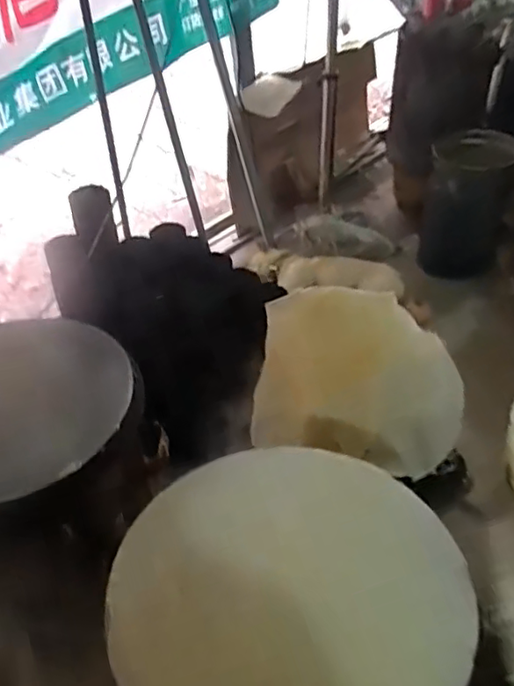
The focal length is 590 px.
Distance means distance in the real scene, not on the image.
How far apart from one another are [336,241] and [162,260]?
4.163 ft

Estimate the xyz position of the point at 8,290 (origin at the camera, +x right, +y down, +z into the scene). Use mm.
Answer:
(-1122, -230, 2626)

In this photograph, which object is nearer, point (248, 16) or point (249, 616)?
point (249, 616)

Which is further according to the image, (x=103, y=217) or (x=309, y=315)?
(x=103, y=217)

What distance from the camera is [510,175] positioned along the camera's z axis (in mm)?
2280

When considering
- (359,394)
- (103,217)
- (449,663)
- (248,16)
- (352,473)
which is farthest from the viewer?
(248,16)

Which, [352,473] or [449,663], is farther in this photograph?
[352,473]

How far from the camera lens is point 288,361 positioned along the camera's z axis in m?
1.179

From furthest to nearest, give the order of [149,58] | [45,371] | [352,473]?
[149,58] > [45,371] > [352,473]

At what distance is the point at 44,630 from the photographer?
0.917m

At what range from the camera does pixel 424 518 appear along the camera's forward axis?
0.681m

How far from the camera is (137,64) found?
231.3 cm

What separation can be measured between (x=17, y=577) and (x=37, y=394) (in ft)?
0.941

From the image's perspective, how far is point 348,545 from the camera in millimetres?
679

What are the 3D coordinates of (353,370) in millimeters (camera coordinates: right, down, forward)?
(180, 57, 1138)

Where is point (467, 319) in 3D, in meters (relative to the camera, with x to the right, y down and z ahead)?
(0.737, -0.071, 2.175)

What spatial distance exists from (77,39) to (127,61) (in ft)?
0.898

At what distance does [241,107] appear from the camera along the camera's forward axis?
249.5 cm

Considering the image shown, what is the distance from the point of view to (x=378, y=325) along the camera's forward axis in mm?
1117

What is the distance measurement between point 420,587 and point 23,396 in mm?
651

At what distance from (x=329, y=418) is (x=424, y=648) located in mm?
539

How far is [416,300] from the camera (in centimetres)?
223.8

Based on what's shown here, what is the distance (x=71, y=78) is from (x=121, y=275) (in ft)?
3.172
